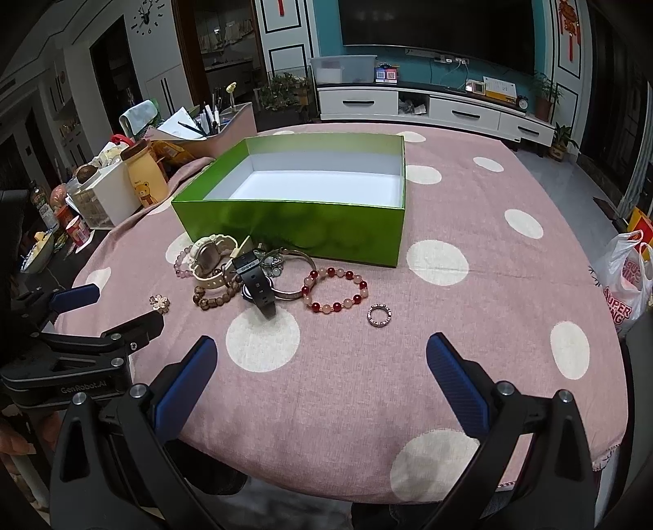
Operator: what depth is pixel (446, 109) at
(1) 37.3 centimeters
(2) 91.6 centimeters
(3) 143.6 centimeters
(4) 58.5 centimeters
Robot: 3
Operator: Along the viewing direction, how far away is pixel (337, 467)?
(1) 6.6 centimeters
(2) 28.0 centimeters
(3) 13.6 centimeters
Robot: 3
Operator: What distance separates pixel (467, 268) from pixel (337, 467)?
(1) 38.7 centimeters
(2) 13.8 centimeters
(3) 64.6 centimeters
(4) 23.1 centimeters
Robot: 4
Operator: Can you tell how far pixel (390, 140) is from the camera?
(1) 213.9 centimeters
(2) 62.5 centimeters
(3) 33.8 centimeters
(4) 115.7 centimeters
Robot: 3
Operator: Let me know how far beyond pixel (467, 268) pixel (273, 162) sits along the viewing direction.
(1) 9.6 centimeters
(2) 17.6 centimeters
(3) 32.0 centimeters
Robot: 2
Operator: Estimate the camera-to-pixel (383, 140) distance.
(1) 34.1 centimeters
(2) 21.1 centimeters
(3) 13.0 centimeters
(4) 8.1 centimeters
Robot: 1
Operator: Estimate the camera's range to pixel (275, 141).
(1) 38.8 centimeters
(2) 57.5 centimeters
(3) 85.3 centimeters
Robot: 1
